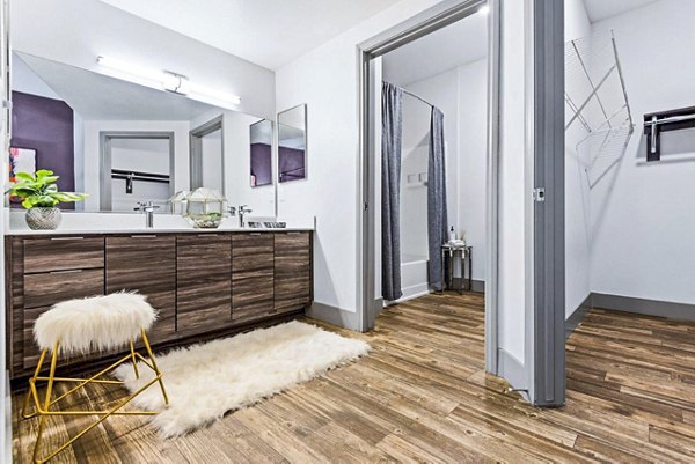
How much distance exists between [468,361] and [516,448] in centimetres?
76

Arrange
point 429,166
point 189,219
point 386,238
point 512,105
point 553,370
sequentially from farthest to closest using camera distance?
1. point 429,166
2. point 386,238
3. point 189,219
4. point 512,105
5. point 553,370

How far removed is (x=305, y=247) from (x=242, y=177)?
0.85 meters

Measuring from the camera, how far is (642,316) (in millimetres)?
2795

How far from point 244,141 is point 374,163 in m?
1.22

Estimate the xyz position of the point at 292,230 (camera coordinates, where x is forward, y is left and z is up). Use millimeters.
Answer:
(2695, 443, 9)

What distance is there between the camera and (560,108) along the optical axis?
1.44m

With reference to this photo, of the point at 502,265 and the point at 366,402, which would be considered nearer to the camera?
the point at 366,402

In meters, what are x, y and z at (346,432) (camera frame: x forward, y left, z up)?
(1.27, 0.00, -0.76)

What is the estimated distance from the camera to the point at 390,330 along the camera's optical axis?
8.21 feet

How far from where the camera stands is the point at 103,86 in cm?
222

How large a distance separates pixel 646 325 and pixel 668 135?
1569 mm

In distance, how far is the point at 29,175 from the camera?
5.91ft

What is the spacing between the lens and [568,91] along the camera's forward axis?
7.79 ft

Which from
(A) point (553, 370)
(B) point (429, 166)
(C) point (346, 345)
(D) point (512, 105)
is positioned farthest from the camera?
(B) point (429, 166)

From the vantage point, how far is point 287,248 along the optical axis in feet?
8.71

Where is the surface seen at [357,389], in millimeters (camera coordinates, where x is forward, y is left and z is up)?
(1597, -47, -752)

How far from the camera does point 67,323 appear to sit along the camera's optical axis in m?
1.17

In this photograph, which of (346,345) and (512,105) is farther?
(346,345)

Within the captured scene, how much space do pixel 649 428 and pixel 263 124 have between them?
3.18m

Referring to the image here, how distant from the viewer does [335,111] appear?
2658mm

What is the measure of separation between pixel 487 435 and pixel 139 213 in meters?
2.43

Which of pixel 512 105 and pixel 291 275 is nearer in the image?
pixel 512 105
